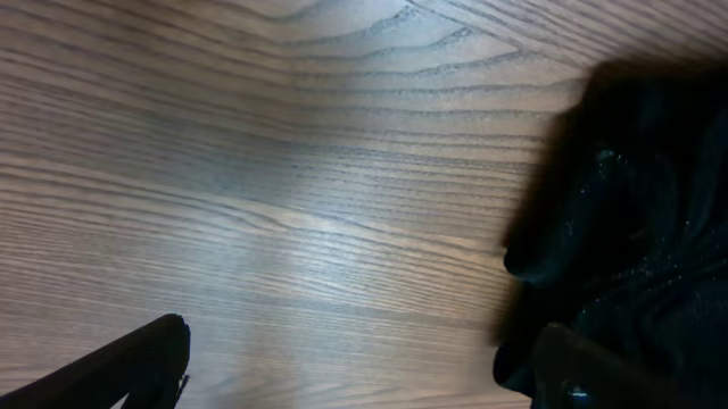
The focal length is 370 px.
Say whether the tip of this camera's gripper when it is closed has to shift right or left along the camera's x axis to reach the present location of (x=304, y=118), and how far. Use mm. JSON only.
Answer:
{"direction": "left", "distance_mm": 32}

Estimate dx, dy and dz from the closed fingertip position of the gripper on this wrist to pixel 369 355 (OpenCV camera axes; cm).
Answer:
(0.3, 8.8, 20.5)

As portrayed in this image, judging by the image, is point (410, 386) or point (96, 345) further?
point (410, 386)

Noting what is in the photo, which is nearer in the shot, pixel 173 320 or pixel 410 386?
pixel 173 320

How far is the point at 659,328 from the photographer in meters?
0.300

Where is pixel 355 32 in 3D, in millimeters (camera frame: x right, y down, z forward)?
(-5, -83, 175)

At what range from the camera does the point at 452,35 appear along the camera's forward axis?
183mm

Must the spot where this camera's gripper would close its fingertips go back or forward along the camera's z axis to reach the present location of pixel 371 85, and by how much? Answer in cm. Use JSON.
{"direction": "forward", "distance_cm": 9.4}

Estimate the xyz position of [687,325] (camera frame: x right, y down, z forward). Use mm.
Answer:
(262, 98, 298)

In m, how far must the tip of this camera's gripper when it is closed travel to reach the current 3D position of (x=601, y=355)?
0.053

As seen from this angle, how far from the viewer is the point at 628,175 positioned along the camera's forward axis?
0.239 metres

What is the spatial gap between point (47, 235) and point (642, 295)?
0.409 metres

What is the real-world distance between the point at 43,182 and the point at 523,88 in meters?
0.261

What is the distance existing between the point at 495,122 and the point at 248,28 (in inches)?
5.45

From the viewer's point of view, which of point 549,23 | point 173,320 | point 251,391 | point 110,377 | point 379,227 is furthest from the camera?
point 251,391

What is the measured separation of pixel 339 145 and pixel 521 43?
0.109 metres

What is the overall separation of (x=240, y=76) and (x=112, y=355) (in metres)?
0.143

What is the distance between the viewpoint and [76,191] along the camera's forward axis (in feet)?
0.641

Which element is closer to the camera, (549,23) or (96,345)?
(549,23)

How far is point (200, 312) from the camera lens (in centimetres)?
25.2

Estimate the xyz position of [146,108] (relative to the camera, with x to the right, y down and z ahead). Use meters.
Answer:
(-0.108, -0.048, 0.179)

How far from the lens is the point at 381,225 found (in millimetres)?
236

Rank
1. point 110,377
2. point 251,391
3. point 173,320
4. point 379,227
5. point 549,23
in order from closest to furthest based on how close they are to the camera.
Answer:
point 110,377 → point 173,320 → point 549,23 → point 379,227 → point 251,391

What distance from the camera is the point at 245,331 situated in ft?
0.874

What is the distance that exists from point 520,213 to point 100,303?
0.281 metres

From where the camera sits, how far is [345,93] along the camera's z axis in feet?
0.623

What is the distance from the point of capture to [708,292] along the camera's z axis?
28.5 centimetres
